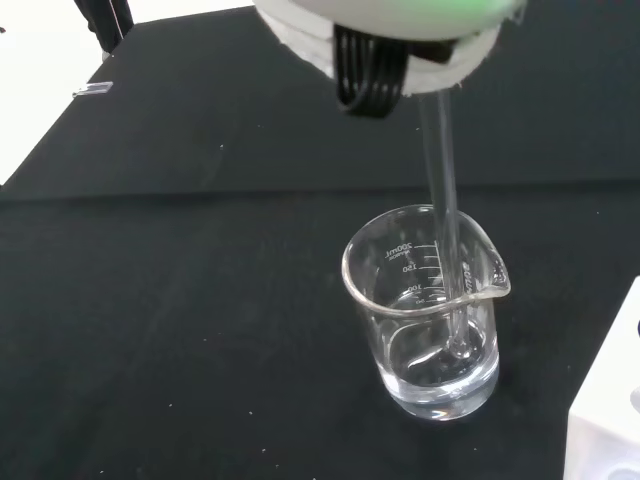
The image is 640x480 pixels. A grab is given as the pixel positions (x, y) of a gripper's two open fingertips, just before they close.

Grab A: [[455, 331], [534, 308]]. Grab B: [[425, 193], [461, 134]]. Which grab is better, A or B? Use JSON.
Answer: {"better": "B", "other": "finger_hits_object"}

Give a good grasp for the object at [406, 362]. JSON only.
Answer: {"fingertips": [[352, 347], [511, 279]]}

